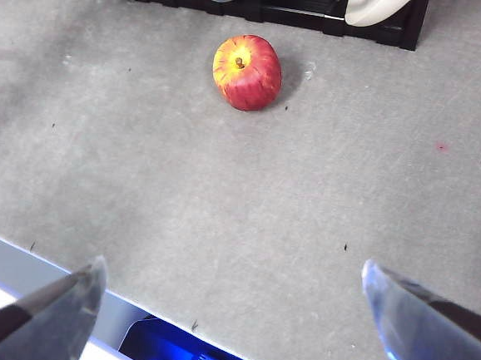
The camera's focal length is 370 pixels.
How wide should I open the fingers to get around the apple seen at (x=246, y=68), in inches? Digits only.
2.7

